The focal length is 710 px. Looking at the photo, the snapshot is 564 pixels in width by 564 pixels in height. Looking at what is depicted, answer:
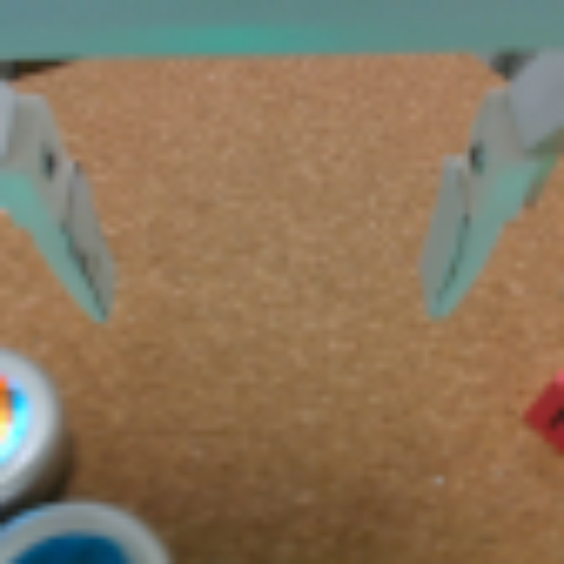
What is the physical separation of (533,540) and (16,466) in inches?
7.73

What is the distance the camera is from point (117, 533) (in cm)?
22.9

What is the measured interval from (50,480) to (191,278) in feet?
0.39

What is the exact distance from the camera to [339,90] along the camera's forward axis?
445 mm

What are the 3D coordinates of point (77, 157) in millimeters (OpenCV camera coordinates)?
(-113, -67, 381)

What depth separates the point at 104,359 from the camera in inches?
12.14

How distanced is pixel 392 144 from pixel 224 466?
0.734ft

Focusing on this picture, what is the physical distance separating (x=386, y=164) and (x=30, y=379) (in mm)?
236

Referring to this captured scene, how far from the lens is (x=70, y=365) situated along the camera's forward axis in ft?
1.00

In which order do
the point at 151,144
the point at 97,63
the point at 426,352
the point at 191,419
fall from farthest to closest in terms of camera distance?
the point at 97,63 > the point at 151,144 > the point at 426,352 > the point at 191,419

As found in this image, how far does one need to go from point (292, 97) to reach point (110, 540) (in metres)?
0.29

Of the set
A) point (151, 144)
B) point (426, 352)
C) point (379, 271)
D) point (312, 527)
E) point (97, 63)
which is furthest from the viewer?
point (97, 63)

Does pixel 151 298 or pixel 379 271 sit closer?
pixel 151 298

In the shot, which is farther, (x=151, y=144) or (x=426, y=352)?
(x=151, y=144)

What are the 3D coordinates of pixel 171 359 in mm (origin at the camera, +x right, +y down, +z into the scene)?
(-52, 34, 312)

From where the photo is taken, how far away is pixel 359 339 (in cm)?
33.0

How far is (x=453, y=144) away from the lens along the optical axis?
425mm

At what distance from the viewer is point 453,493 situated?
0.950ft

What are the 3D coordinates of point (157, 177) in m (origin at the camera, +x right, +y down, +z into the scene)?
(-0.070, -0.056, 0.379)

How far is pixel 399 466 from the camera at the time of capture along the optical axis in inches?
11.57

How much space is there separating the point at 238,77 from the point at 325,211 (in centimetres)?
12.1

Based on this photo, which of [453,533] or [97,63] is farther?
[97,63]

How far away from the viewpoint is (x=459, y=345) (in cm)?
33.5
